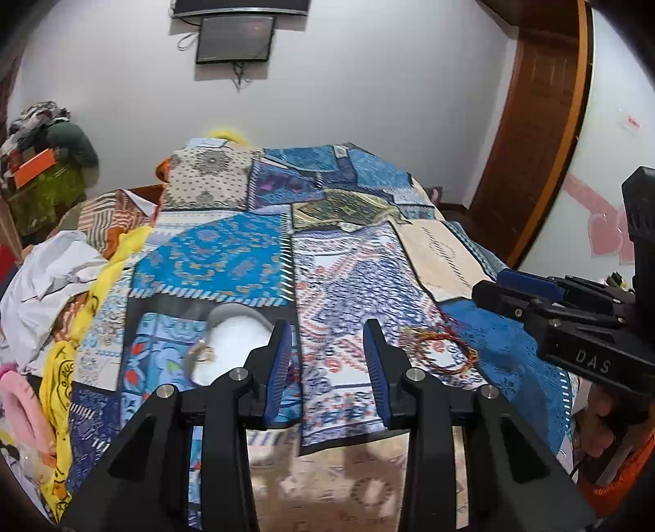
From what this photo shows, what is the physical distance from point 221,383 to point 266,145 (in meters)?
1.543

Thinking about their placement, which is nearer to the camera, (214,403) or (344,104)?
(214,403)

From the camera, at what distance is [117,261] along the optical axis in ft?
1.184

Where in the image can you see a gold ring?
(205,354)

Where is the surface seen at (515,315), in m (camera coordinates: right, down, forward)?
(0.106, 0.029, 0.112)

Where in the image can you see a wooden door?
(532, 135)

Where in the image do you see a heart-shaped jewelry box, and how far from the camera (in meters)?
(235,339), 0.227 meters

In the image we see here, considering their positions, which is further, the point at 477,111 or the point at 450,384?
the point at 477,111

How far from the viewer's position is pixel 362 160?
0.819m

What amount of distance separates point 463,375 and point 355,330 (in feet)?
0.372

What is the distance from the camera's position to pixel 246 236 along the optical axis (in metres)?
0.393

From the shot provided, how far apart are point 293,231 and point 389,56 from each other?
1505 millimetres

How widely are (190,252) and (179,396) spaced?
0.293 meters

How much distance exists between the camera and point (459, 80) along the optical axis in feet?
4.312

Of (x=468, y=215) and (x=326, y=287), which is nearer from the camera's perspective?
(x=326, y=287)

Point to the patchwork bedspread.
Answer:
[339, 282]

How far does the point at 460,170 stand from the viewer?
190.2 centimetres

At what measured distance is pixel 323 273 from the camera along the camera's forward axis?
349 millimetres

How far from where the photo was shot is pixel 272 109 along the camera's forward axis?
4.030 ft

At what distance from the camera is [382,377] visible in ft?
0.267

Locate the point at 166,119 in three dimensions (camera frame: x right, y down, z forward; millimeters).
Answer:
(-920, -821, 1036)
